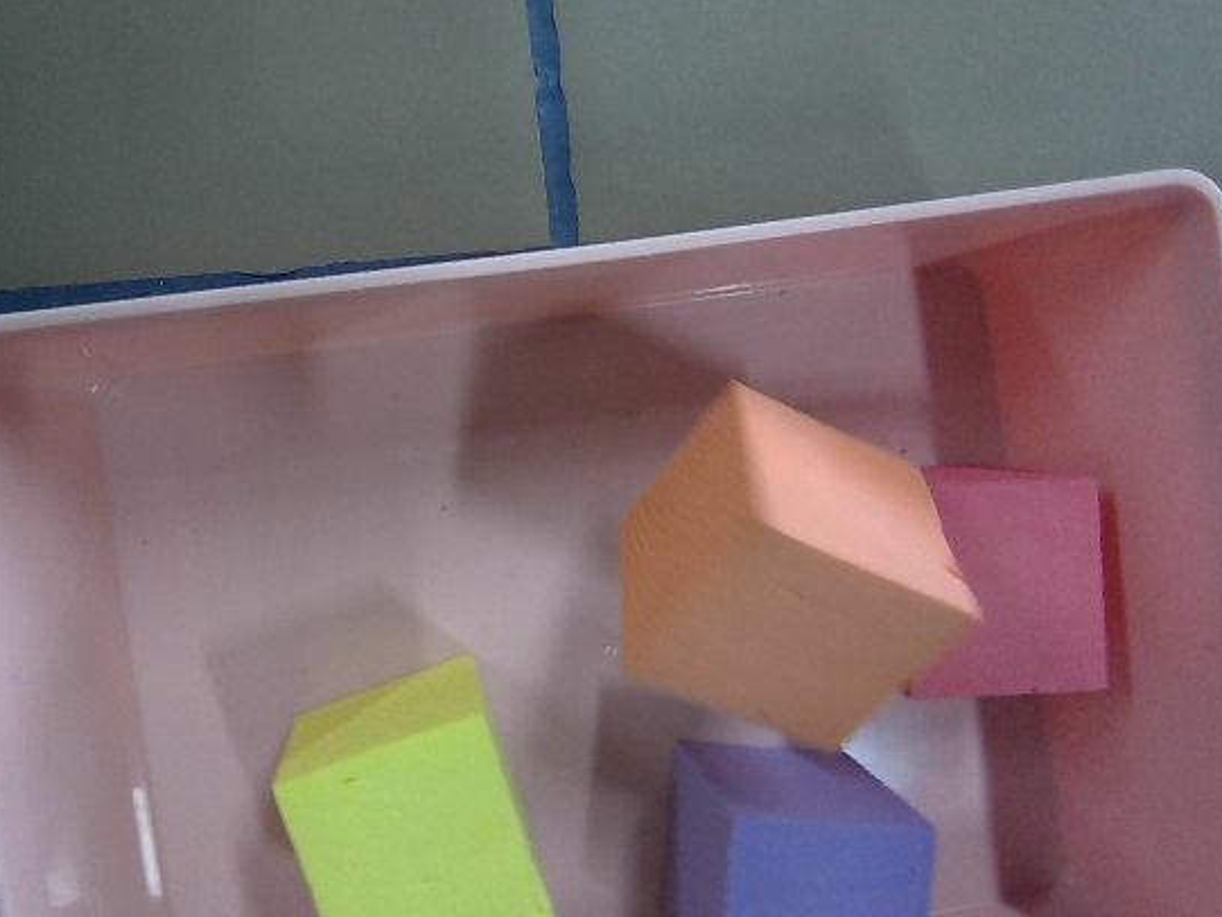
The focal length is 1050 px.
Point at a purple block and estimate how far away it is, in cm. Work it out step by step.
Pixel: (789, 832)
Edge pixels: (676, 828), (933, 837)
Size in pixels = √((933 − 676)² + (837 − 828)²) = 257 px
True size ≈ 7.9 cm
Distance = focal length × true size / size in pixels = 1050 × 7.9 / 257 = 32.3 cm
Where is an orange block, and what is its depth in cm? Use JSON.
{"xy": [793, 583], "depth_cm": 27.8}
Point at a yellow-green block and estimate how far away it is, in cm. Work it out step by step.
Pixel: (391, 782)
Edge pixels: (297, 852), (510, 784)
Size in pixels = √((510 − 297)² + (852 − 784)²) = 224 px
True size ≈ 6.0 cm
Distance = focal length × true size / size in pixels = 1050 × 6.0 / 224 = 28.1 cm
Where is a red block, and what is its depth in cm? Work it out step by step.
Pixel: (1024, 534)
Edge pixels: (1008, 473), (1008, 694)
Size in pixels = 694 − 473 = 221 px
True size ≈ 6.4 cm
Distance = focal length × true size / size in pixels = 1050 × 6.4 / 221 = 30.4 cm
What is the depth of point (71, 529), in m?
0.309
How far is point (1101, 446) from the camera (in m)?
0.325
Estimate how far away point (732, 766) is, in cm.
33.6
